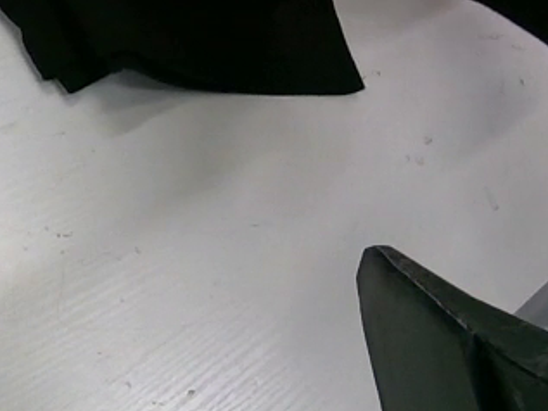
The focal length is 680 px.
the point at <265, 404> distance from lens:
30.8 centimetres
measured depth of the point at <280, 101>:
36.3 centimetres
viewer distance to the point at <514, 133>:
44.2 centimetres
